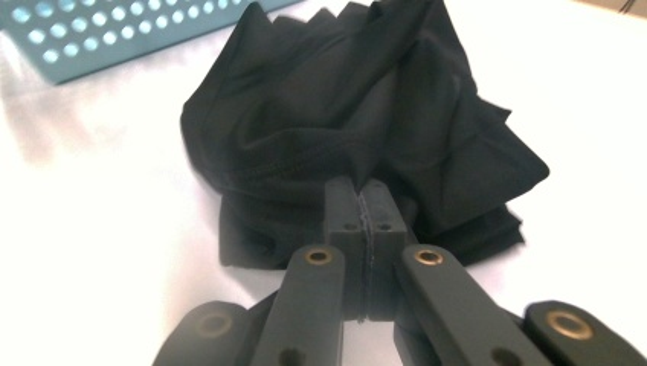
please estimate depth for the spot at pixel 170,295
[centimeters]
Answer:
15.1 cm
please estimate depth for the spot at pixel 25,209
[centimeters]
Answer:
19.0 cm
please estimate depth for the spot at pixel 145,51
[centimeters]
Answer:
29.9 cm
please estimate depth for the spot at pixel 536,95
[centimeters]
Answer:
22.6 cm
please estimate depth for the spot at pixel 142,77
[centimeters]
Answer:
27.8 cm
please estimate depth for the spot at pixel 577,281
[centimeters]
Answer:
14.2 cm
